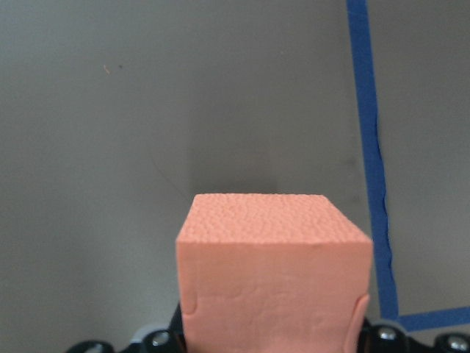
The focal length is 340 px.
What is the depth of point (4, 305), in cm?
19.3
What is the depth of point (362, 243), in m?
0.108
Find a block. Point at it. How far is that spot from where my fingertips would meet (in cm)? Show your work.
Where the fingertips would meet: at (262, 300), depth ~ 16.0 cm
Block: at (275, 266), depth ~ 10.9 cm
Forward = object depth - fingertip depth = 10.9 - 16.0 = -5.1 cm
Right of the fingertips ~ 0.0 cm
Down from the fingertips ~ -2.9 cm
Straight-line distance = sqrt(forward**2 + right**2 + down**2) = sqrt((-5.1)**2 + 0.0**2 + (-2.9)**2) = 5.9 cm
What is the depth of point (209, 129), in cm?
17.8
